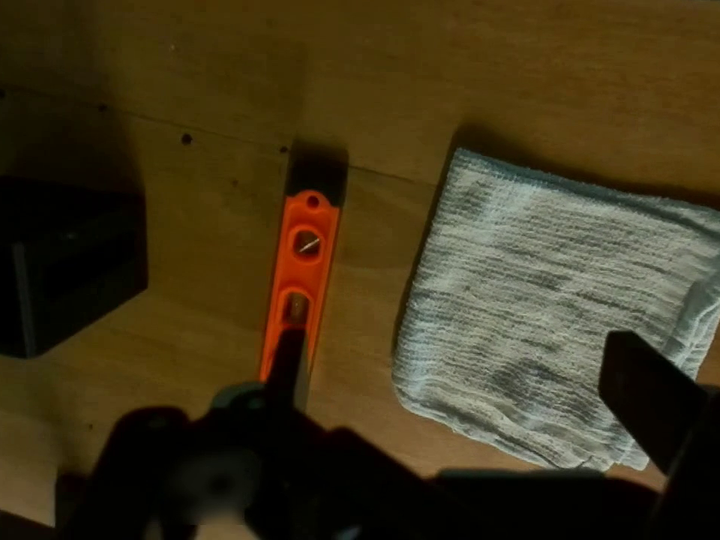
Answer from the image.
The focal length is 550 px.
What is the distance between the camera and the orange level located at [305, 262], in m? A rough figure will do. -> 0.41
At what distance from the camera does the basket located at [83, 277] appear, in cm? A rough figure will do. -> 39
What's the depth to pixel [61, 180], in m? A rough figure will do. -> 0.45
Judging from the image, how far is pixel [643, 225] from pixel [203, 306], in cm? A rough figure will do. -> 34
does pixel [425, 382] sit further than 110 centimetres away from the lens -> nope
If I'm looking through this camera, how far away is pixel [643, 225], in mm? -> 366
